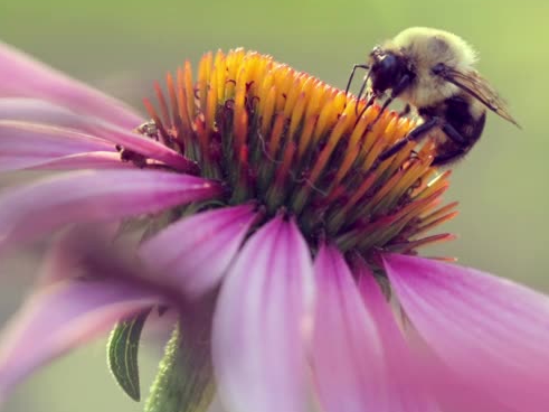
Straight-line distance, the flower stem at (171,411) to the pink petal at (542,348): 0.039 metres.
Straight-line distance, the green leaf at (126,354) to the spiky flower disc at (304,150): 0.052 metres.
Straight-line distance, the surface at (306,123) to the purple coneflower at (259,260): 0.048 metres.
